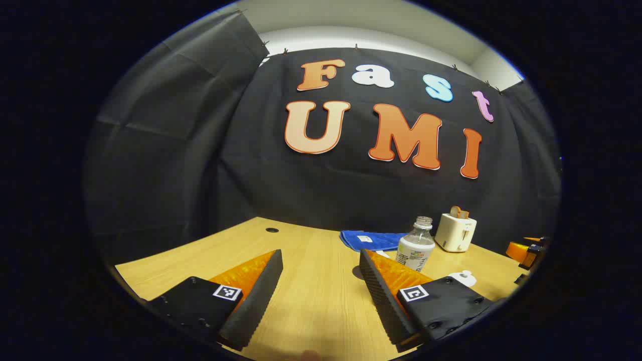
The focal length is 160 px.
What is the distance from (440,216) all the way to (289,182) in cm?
80.7

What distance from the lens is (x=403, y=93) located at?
2.058 ft

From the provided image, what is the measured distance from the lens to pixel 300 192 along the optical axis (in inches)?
29.46

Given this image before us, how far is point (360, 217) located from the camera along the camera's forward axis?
717 mm

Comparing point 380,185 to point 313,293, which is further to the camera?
point 380,185

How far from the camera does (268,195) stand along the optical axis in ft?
2.53

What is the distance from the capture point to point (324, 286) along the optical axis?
298 mm

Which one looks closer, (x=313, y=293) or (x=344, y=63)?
(x=313, y=293)

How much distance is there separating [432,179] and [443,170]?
86mm

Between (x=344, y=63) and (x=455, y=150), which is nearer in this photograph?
(x=455, y=150)

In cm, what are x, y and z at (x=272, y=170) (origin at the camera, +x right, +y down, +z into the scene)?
(-24.1, -7.4, 75.8)

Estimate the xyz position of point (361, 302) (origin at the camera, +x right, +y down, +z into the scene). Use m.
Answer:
(0.083, 0.280, 0.236)

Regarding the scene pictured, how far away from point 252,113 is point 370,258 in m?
0.89

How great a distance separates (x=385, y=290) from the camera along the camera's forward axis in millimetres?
77

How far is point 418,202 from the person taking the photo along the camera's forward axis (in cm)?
66.5

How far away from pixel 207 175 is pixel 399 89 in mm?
1103

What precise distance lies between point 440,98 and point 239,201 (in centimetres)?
129.3

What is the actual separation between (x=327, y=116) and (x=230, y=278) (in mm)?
758

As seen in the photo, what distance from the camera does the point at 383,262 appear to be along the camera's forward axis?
0.12 metres

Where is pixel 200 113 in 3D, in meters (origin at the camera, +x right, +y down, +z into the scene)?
(-0.543, -0.360, 0.498)

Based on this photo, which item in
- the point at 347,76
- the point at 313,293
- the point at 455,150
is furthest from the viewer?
the point at 347,76

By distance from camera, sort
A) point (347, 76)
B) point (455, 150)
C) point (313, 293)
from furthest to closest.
point (347, 76) > point (455, 150) > point (313, 293)

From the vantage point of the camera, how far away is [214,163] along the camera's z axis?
691mm
